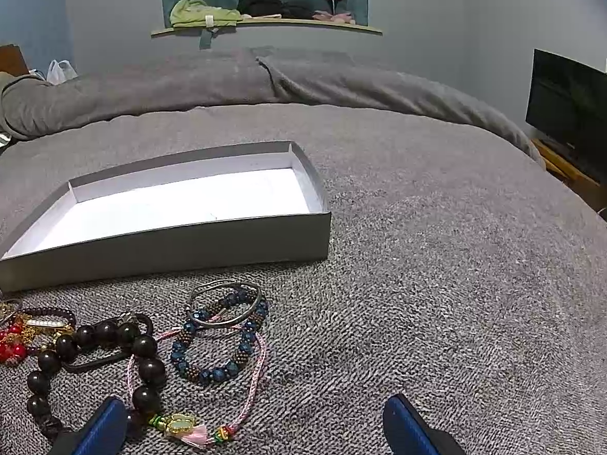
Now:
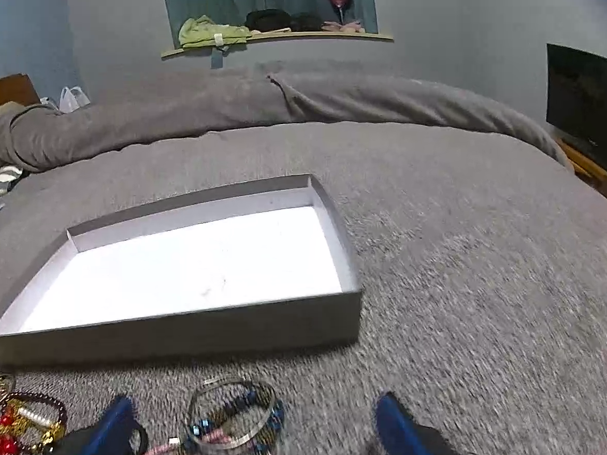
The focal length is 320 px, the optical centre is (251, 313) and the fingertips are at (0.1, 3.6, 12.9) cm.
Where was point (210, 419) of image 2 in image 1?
[207, 310]
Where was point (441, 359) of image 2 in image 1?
[395, 274]
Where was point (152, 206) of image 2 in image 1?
[147, 163]
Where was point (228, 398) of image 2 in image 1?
[221, 297]
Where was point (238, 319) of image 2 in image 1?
[229, 235]
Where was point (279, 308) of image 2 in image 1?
[262, 224]
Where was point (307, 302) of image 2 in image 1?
[284, 220]
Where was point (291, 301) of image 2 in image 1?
[271, 218]
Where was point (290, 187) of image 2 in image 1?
[272, 152]
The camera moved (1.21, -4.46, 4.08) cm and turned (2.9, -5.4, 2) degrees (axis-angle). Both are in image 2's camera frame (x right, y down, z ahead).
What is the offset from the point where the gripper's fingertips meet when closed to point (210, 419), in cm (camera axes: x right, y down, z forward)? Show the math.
Same point in image 1: (207, 310)
Lens distortion: small
Corrected for the turn = (207, 310) rotated by (-2.9, 5.4, -2) degrees = (238, 327)
Disparity in y = 327 - 419 = -92 px
Pixels from centre = 327 - 313 = 14 px
Depth = (focal length * move down - pixels from centre * move ahead) / disparity = (320 * (-4.46) - 14 * 4.08) / (-92) = (-1427.2 - 57.12) / (-92) = -1484.32 / (-92) = 16.1 cm
Right of the camera ≈ -2.2 cm
Down from the camera ≈ 5.6 cm
From the fingertips = (right, down, depth) - fingertips = (-2.2, 5.6, 16.1) - (0.1, 3.6, 12.9) = (-2.3, 2.0, 3.2) cm
Between the fingers? no
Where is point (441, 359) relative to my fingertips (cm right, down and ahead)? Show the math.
Same point in image 1: (395, 274)
Lens distortion: too large to triangulate
Depth by eye ≈ 15.0 cm
Right of the camera ≈ 10.2 cm
Down from the camera ≈ 2.5 cm
From the fingertips = (right, down, depth) - fingertips = (10.2, 2.5, 15.0) - (0.1, 3.6, 12.9) = (10.1, -1.1, 2.1) cm
Between the fingers? no
